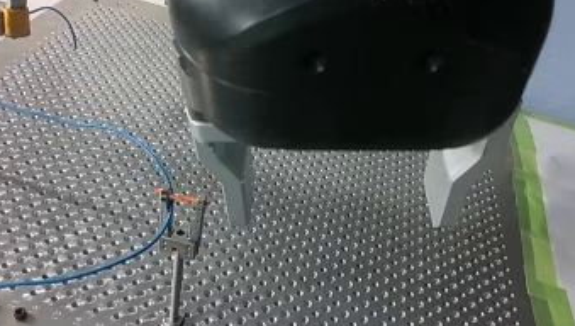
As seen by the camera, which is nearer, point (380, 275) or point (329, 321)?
point (329, 321)

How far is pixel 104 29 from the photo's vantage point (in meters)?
0.889

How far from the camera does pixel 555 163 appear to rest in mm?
844

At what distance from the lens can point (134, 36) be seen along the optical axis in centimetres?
89.3

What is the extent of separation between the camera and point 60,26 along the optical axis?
87.0 centimetres

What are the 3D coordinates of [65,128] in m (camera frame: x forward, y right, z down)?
(0.672, -0.284, -0.044)

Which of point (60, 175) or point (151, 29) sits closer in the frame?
point (60, 175)

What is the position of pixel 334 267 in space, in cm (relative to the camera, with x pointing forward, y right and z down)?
(57.5, 5.3, 11.8)

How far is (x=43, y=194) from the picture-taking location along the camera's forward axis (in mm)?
578

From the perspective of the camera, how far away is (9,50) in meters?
0.785

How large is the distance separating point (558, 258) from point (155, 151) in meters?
0.541

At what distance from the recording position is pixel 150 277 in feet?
1.700

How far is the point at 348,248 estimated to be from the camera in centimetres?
60.1

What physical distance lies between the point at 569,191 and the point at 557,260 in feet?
0.581

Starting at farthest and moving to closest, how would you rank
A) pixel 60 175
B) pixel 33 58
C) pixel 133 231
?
pixel 33 58, pixel 60 175, pixel 133 231

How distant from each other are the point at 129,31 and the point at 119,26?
23 millimetres

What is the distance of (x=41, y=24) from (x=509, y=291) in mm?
804

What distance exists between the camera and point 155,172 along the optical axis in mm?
640

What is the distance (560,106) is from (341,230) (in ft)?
2.339

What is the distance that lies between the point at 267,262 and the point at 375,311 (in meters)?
0.127

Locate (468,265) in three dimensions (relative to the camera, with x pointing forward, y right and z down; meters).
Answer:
(0.618, 0.220, 0.125)

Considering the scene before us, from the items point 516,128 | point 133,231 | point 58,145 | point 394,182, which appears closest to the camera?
point 133,231
